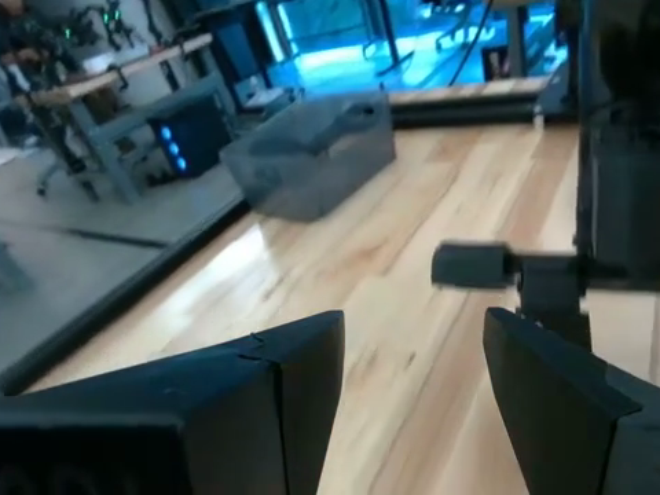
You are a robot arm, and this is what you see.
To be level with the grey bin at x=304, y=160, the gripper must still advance 38 cm.
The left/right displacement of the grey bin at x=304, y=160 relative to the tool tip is 8 cm to the left.
